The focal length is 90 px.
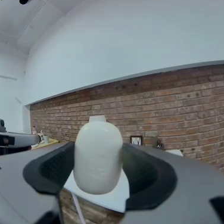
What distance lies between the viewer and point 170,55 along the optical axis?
1.840 ft

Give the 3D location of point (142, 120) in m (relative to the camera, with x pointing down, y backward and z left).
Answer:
(0.075, -0.806, -0.276)

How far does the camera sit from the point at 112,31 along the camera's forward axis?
71.1 cm

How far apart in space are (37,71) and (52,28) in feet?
3.02

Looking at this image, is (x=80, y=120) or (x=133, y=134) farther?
(x=80, y=120)

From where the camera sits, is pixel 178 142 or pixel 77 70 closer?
pixel 178 142

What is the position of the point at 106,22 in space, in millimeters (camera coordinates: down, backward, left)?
(-991, -722, 40)

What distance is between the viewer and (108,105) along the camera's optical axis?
92.1cm

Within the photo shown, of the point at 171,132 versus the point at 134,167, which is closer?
the point at 134,167

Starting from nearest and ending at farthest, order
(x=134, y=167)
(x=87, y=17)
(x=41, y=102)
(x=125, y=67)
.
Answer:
(x=134, y=167) < (x=125, y=67) < (x=87, y=17) < (x=41, y=102)

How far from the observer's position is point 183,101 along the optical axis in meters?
0.67

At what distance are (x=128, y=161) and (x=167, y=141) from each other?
2.685 feet

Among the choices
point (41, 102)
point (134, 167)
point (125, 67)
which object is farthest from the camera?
point (41, 102)

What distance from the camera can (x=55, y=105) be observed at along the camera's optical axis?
1.25m

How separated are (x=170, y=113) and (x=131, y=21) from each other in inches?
37.58

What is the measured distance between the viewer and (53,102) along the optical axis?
126.5 cm

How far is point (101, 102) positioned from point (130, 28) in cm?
80.8

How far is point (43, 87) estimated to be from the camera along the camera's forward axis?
1.15m

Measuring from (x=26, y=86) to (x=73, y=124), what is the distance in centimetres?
159.8

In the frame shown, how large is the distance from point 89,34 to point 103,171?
1214 mm

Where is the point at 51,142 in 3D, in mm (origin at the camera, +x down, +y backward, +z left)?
(465, -1121, 855)

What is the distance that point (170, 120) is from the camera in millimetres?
719

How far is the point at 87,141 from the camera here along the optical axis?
0.09 meters
